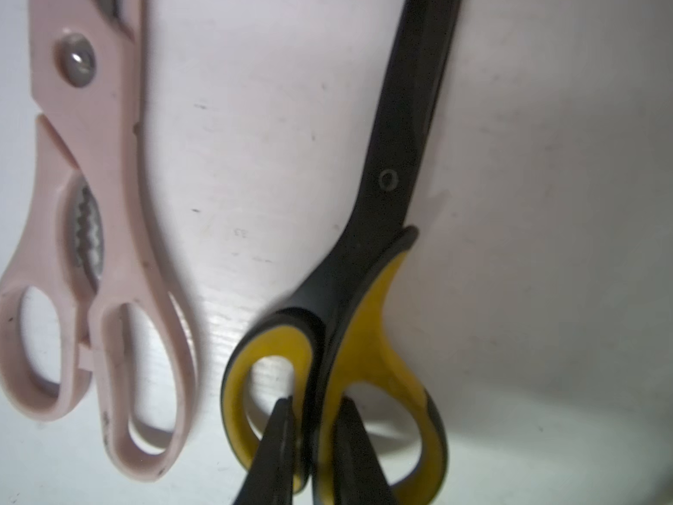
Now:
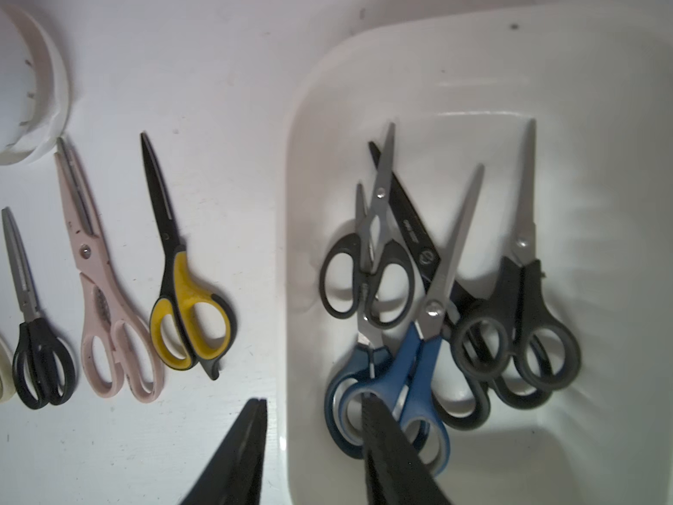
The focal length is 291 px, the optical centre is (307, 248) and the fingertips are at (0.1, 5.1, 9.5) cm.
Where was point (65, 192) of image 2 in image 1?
out of view
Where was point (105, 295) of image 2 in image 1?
[103, 214]
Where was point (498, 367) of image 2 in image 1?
out of view
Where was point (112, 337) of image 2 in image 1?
[90, 319]
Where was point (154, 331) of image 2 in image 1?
[233, 377]
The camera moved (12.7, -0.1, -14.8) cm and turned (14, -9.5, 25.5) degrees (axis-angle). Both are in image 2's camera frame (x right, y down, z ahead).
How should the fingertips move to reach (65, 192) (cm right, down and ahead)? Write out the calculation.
In image 1: out of view, so can't triangulate
Depth by eye: about 23.7 cm
Right of the camera: about -19.8 cm
Down from the camera: about -4.2 cm
Offset = (right, down, depth) - fingertips = (-19.8, -4.2, 23.7) - (0.1, 5.1, 9.5) = (-19.9, -9.3, 14.2) cm
Would closing now pinch that exact spot? no
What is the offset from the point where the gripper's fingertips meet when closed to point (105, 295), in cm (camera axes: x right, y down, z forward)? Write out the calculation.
In image 1: (103, 214)
Lens distortion: small
With the camera's turn undone = (103, 214) rotated by (-14, 9.5, -25.5) degrees = (181, 359)
Shift in x = 181 - 105 = 76 px
Pixels from centre = 181 - 307 = -126 px
Depth = (focal length * move right - pixels from centre * move ahead) / shift = (291 * 12.7 - (-126) * (-14.8)) / 76 = (3695.7 - 1864.8) / 76 = 1830.9 / 76 = 24.1 cm
Right of the camera: about -16.8 cm
Down from the camera: about 3.7 cm
Offset = (right, down, depth) - fingertips = (-16.8, 3.7, 24.1) - (0.1, 5.1, 9.5) = (-16.9, -1.4, 14.6) cm
Would closing now pinch that exact spot? no
